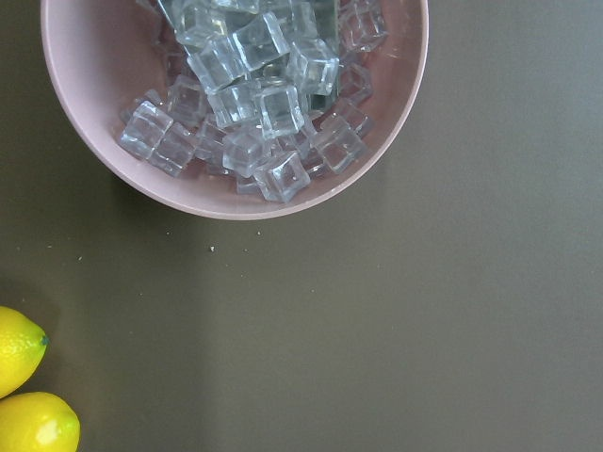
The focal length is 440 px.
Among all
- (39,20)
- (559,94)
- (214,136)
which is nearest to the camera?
(214,136)

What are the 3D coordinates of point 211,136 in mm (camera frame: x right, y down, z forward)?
(-57, -55, 271)

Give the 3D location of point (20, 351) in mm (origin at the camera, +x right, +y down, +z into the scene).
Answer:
(-189, 85, 290)

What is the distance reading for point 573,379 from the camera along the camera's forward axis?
1.189 ft

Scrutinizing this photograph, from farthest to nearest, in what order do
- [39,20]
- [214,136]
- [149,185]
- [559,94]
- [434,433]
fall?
1. [434,433]
2. [559,94]
3. [39,20]
4. [214,136]
5. [149,185]

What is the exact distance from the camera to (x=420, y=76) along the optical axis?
234mm

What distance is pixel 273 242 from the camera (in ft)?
1.108

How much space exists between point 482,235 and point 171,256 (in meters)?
0.244

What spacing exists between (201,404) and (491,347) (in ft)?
0.785

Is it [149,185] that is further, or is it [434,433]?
[434,433]

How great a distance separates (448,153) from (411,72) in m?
0.113

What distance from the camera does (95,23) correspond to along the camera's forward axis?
25.5 cm

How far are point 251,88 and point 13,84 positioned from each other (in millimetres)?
199

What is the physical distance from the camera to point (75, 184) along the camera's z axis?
32.6 cm

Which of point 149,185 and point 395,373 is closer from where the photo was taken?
point 149,185

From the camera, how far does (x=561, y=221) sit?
1.142 feet

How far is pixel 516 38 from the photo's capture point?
13.05 inches

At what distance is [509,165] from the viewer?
1.119 ft

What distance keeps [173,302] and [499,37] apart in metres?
0.323

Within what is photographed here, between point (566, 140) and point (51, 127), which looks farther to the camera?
point (566, 140)

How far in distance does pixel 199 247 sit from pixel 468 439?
10.75 inches

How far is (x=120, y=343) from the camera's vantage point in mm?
339

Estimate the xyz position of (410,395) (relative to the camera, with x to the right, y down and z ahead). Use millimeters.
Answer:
(88, 140, 357)
